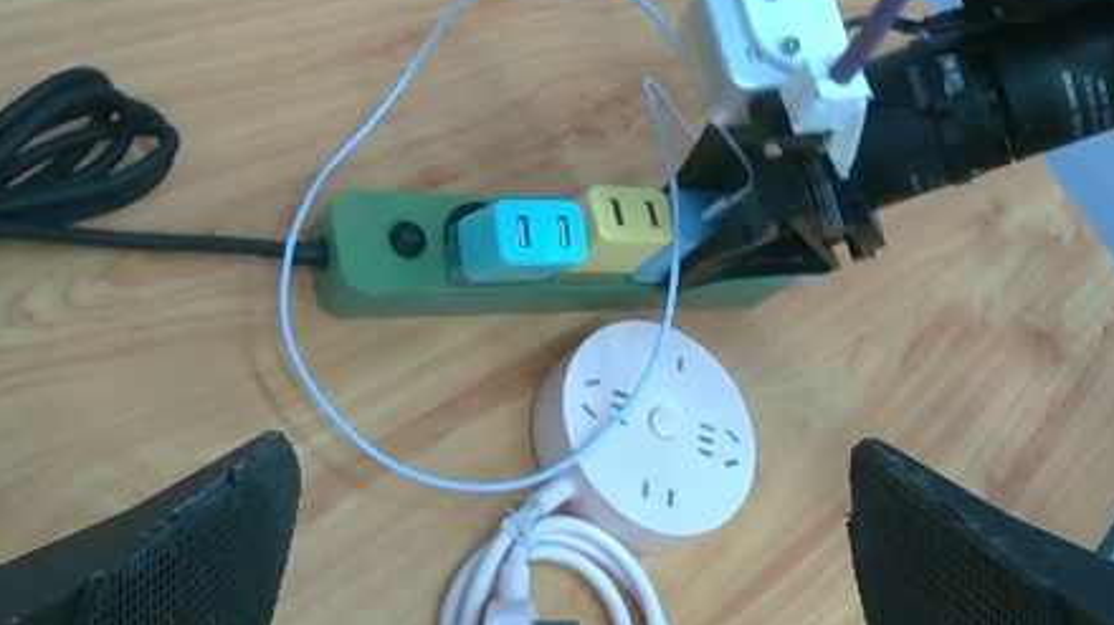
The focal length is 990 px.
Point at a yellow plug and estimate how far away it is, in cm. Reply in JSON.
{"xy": [629, 218], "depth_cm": 40.9}
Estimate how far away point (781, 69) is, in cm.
30.1
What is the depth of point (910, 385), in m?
0.573
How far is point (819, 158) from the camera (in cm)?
34.3
